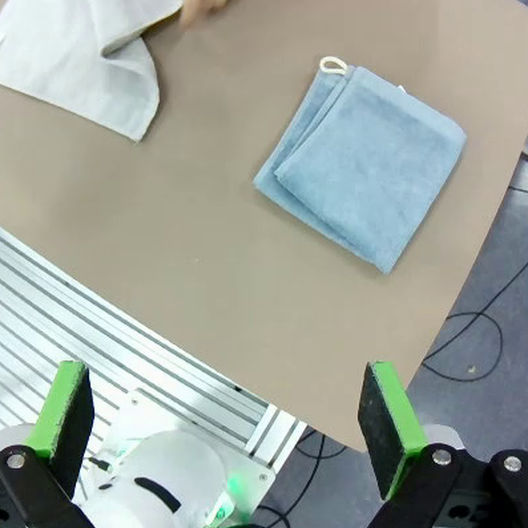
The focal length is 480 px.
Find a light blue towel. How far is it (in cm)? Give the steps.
Location: (365, 157)
Edges: (293, 120), (430, 204)
Size in the image = √((430 − 293)² + (204 − 120)²) = 161 px
Physical size ≈ 17.7 cm
Distance = focal length × physical size ÷ size in the image = 480 × 17.7 ÷ 161 = 52.8 cm
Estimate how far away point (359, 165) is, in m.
0.501
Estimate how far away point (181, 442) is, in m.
0.603
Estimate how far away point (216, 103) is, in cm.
56.1
